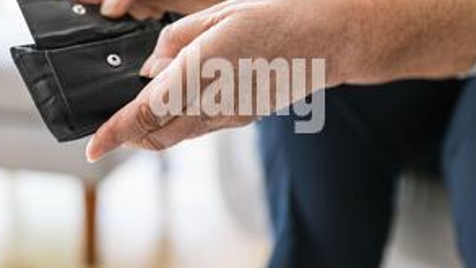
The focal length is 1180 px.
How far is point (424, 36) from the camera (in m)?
0.676
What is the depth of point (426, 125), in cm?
86.2
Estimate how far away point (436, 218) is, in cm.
90.2
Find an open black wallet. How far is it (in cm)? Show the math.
Position in the image: (82, 62)
Endpoints: (33, 99), (174, 13)
Size in the image = √((174 - 33)² + (99 - 13)²) = 165 px
Actual size ≈ 9.5 cm
Distance from the camera = focal length × actual size / size in the image = 1180 × 9.5 / 165 = 67.9 cm
